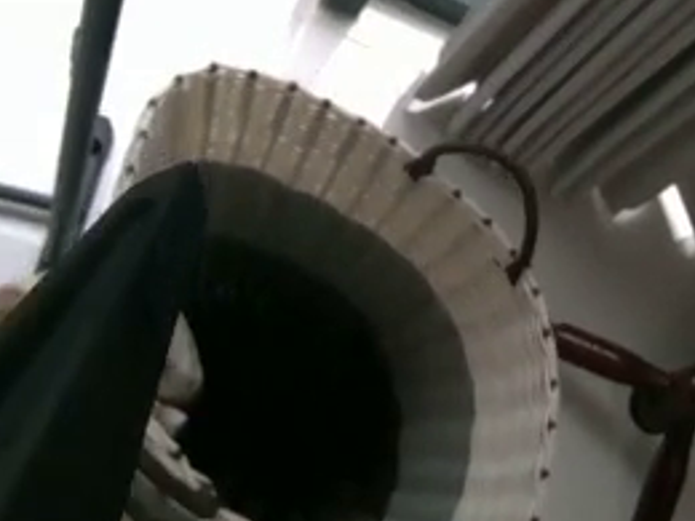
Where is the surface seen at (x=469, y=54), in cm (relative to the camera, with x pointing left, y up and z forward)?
(-18.3, 30.6, 126.0)

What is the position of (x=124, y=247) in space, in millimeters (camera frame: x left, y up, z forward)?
(40, 3, 164)

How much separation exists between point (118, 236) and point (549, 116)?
45.97 inches

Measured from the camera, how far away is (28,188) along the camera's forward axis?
1.137 meters

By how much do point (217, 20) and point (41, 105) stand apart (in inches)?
11.26

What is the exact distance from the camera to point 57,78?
1187 millimetres

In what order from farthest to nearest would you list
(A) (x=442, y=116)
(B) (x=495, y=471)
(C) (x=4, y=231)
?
(A) (x=442, y=116) > (C) (x=4, y=231) > (B) (x=495, y=471)

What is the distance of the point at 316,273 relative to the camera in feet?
3.426

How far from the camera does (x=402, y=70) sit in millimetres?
1402

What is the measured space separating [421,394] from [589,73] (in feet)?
1.693

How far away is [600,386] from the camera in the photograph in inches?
54.16

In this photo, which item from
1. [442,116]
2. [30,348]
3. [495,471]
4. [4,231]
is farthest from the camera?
[442,116]

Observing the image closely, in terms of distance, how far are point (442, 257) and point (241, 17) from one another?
2.062 ft

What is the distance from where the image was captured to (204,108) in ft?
2.714

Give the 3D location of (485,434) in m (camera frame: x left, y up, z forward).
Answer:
(-0.140, -0.172, 0.864)

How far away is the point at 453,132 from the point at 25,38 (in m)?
0.627

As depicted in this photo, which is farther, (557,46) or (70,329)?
(557,46)

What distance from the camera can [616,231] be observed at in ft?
4.864

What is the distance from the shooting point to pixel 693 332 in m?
1.476

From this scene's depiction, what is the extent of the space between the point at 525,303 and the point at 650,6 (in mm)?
487

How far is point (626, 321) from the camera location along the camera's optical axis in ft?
4.646

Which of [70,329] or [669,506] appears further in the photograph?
[669,506]

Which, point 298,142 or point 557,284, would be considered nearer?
point 298,142
